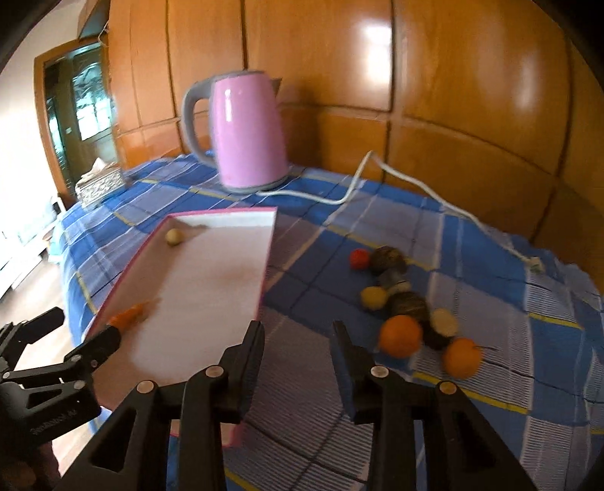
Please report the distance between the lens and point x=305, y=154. 21.9 inches
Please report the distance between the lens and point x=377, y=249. 11.2 inches
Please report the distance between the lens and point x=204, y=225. 13.8 inches
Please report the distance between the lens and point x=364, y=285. 10.3 inches
